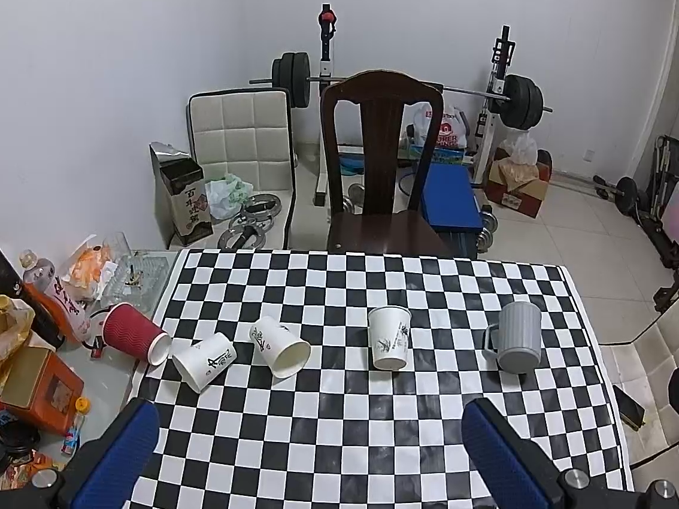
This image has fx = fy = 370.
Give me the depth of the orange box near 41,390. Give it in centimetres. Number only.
42.5
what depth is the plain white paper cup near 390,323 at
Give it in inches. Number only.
21.1
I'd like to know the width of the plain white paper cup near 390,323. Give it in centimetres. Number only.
5.9
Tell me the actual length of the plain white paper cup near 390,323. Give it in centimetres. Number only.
9.7
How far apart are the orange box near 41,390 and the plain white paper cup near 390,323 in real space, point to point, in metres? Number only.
0.538
